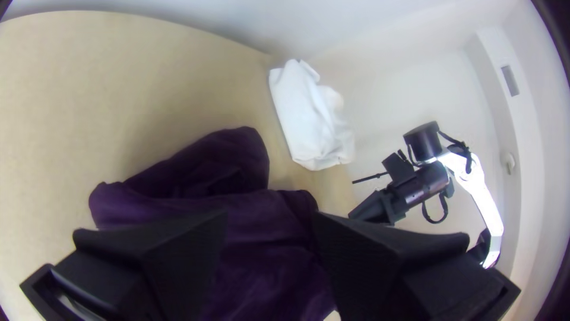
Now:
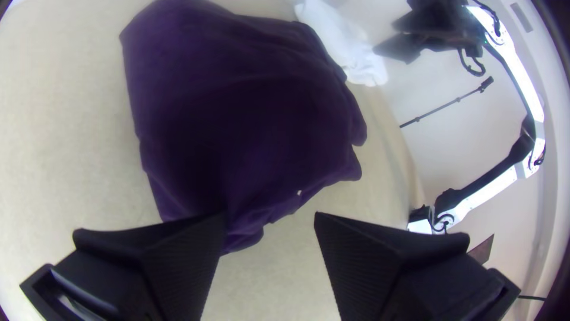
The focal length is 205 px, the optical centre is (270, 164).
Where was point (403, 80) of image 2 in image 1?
[371, 129]
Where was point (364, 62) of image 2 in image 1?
[333, 145]
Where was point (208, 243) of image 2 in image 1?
on the gripper
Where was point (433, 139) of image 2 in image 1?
hidden
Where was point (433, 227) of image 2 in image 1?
hidden
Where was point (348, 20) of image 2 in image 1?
[327, 88]
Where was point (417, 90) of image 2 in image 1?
[383, 140]
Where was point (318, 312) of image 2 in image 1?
out of view
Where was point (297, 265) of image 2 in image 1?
out of view
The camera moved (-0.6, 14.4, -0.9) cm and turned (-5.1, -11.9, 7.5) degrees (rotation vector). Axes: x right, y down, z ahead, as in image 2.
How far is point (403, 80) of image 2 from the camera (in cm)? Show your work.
In image 1: (371, 129)
Lens distortion: too large to triangulate
Estimated depth ≈ 136.5 cm
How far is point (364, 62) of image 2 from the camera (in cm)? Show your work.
In image 1: (333, 145)
Lens distortion: too large to triangulate
Estimated depth ≈ 42.2 cm
